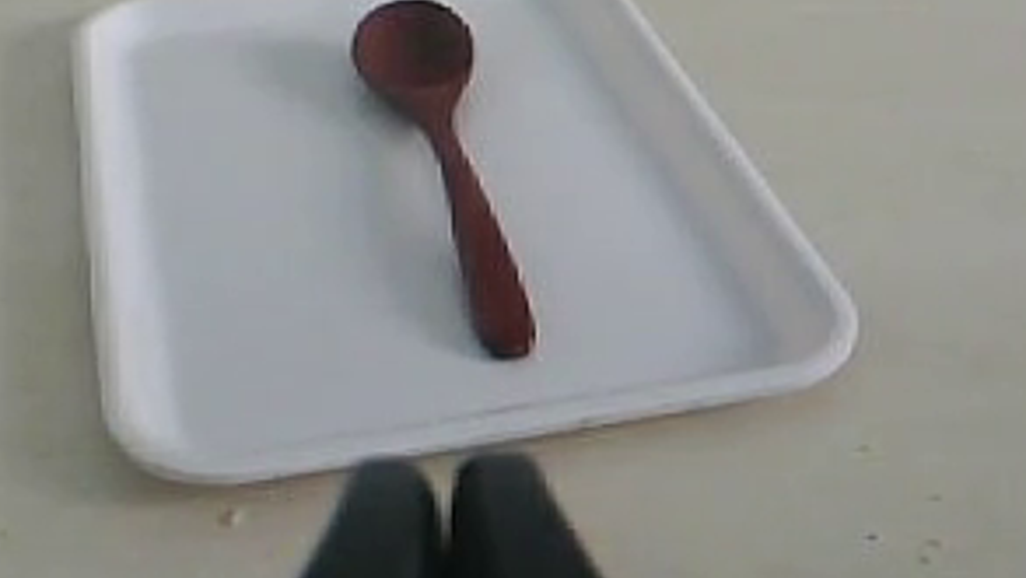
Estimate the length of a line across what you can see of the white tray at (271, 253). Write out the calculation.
True size ~ 19.5 cm
Edges: (93, 254), (745, 160)
Size in pixels = sqrt((745 - 93)**2 + (254 - 160)**2) = 659 px
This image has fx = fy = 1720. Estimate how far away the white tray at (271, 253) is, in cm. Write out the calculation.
Depth = focal length * true size / size in pixels = 1720 * 19.5 / 659 = 50.9 cm
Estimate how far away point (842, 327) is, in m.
0.452
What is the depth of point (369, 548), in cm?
10.0
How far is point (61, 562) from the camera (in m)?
0.396
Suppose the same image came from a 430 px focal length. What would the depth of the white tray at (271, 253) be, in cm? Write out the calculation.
Depth = focal length * true size / size in pixels = 430 * 19.5 / 659 = 12.7 cm
